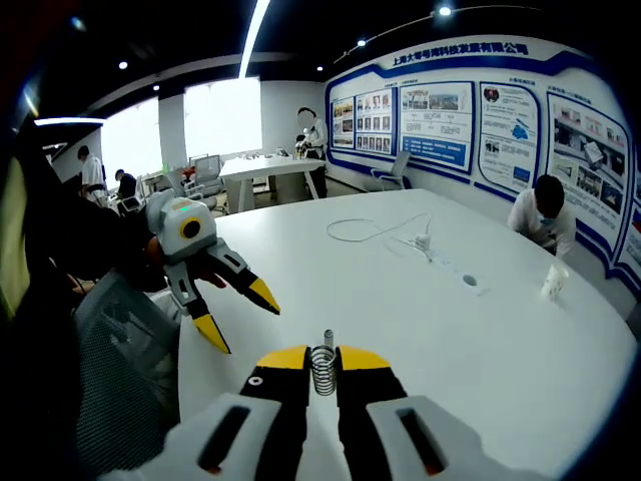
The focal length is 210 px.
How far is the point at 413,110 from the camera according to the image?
85.47 inches

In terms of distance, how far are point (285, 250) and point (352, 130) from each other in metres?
3.850

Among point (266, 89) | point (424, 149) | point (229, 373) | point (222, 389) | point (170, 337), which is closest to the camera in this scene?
point (222, 389)

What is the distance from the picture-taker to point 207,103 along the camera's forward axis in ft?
10.529

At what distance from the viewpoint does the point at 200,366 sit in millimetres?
240

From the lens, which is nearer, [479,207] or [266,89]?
[479,207]

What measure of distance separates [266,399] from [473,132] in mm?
2480

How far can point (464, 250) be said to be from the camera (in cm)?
52.4

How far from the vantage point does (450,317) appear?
1.046ft

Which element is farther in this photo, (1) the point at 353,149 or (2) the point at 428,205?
(1) the point at 353,149

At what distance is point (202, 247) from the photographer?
23.8cm

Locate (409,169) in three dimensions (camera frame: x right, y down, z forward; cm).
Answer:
(117.9, -107.8, 262.0)

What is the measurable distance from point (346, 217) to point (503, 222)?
1.896 metres

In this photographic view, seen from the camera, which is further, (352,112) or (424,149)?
(352,112)

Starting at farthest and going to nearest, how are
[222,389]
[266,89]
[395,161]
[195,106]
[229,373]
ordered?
[266,89], [195,106], [395,161], [229,373], [222,389]

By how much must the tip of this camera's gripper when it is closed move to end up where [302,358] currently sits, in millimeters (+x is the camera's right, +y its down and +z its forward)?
(-14, -12, -40)

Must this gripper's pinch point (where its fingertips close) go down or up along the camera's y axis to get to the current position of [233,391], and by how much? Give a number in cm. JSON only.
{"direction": "down", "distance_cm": 13.0}

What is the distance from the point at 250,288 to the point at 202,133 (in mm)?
4773

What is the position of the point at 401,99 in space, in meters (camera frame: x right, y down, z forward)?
(1.073, -2.063, 2.268)

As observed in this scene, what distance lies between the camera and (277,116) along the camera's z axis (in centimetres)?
397.5

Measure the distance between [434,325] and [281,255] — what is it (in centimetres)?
37.8

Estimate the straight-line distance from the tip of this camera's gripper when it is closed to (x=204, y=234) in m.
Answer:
0.199

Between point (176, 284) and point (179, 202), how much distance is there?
0.096m

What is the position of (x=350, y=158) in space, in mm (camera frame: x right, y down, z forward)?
(519, -1784, 3958)

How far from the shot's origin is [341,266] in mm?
474

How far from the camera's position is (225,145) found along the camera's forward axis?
380.9cm

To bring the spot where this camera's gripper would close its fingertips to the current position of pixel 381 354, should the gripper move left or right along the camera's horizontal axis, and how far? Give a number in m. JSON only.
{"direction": "right", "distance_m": 0.079}
